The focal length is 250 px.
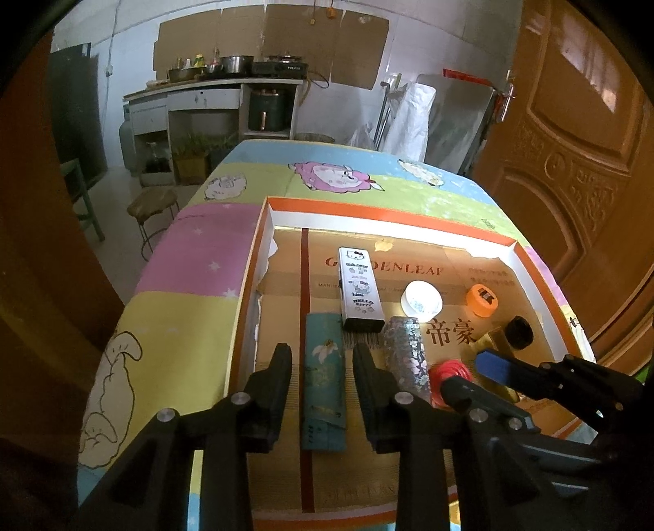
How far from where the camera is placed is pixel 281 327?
15.4cm

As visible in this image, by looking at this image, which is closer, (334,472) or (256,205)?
(334,472)

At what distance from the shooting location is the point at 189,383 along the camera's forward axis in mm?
122

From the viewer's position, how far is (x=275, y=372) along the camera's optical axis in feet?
0.32

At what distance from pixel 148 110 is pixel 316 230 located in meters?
1.73

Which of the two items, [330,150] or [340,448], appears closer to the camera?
[340,448]

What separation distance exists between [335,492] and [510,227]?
479 millimetres

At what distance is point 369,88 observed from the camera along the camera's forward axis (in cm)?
143.1

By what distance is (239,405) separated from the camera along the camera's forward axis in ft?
0.24

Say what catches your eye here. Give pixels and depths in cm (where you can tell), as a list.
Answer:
- colourful cloth (192, 266): 18.0 cm
- teal box (323, 380): 12.6 cm
- dark floral box (409, 355): 13.3 cm
- shallow orange-rimmed cardboard tray (250, 286): 15.3 cm
- wooden door (572, 143)
- white Hello Kitty box (360, 286): 16.9 cm

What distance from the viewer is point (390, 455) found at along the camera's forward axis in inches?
4.44

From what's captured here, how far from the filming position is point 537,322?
195 mm

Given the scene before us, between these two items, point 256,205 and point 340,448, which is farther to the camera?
point 256,205

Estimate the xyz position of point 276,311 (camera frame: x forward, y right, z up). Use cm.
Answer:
(16.1, -3.1, -1.7)

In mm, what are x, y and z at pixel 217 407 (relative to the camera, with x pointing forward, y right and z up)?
(74, -37, -42)

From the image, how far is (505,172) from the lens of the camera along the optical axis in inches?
26.48

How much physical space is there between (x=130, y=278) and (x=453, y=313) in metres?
1.23

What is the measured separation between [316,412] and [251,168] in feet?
1.07
